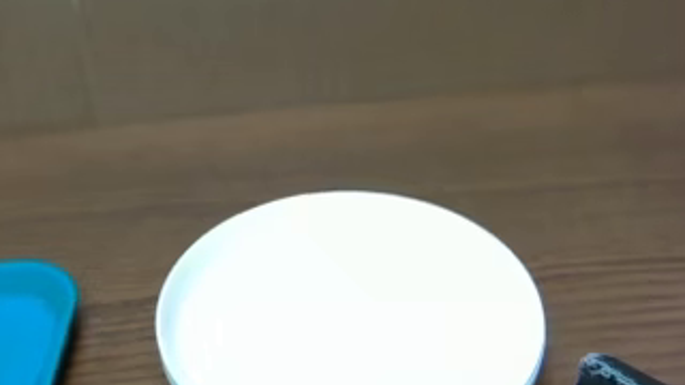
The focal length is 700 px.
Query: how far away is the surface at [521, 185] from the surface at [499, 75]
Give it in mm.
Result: approximately 164 millimeters
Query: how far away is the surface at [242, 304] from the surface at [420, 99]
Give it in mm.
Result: approximately 313 millimeters
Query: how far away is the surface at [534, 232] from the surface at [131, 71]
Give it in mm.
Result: approximately 358 millimeters
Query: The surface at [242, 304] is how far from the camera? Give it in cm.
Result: approximately 37.2 centimeters
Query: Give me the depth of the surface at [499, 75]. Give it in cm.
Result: approximately 62.7 centimeters
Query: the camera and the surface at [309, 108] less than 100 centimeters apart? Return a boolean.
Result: true
